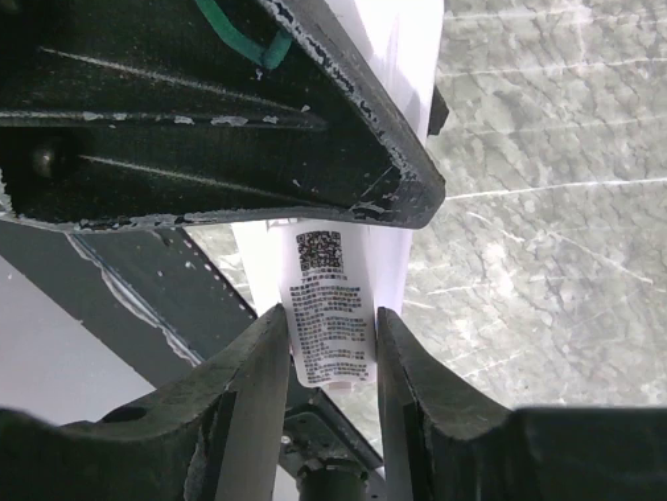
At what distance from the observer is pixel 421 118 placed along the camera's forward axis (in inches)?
4.14

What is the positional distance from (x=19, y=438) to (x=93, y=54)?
0.207 feet

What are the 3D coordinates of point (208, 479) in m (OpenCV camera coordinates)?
(-0.015, 0.028, 0.063)

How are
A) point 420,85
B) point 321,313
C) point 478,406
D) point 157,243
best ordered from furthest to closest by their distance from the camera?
point 157,243, point 321,313, point 420,85, point 478,406

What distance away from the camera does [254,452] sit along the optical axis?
90 mm

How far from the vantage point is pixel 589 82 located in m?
0.28

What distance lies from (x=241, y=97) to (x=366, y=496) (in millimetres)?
497

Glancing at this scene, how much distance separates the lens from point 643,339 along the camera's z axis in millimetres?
395

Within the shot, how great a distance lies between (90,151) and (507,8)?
0.773ft

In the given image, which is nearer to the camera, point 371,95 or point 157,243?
point 371,95

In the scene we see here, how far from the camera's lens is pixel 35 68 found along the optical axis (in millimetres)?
75

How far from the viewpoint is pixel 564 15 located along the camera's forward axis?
0.26 metres

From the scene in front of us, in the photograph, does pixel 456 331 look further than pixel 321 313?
Yes

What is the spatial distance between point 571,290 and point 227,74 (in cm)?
34.6

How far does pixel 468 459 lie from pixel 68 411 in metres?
0.50

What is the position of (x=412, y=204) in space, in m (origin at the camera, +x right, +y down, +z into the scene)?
(0.016, -0.010, 0.107)

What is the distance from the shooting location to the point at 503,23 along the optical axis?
0.862 ft

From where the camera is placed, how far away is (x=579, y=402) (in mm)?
443

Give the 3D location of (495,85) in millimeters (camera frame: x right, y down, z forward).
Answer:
(89, -91, 282)

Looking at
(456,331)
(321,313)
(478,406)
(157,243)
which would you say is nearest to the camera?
(478,406)

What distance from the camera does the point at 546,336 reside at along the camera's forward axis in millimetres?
395

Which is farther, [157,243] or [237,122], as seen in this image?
[157,243]

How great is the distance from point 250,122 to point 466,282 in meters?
0.30
